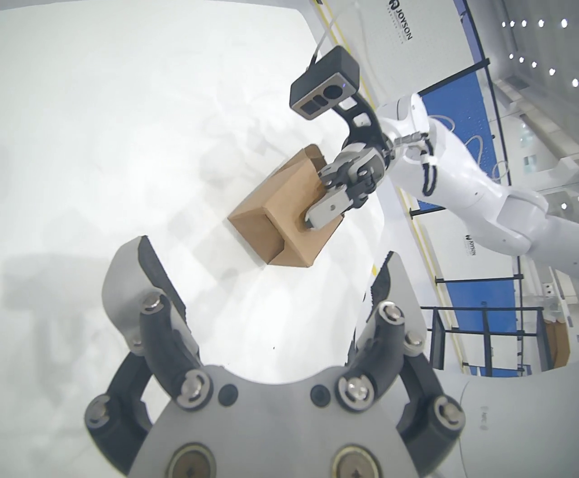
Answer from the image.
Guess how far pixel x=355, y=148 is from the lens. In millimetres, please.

255 millimetres

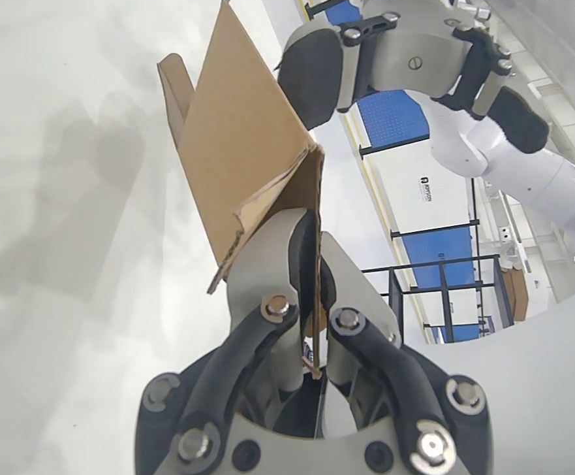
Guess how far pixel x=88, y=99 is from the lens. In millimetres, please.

236 millimetres

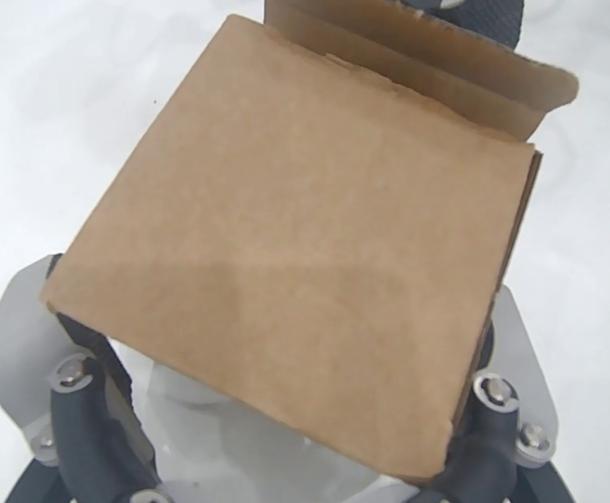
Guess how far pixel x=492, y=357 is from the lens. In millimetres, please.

88 millimetres

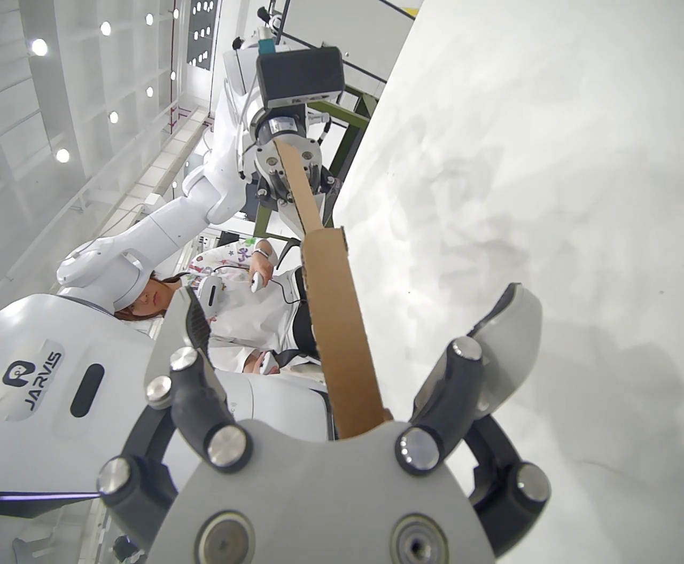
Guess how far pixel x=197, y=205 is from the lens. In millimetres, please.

503 millimetres

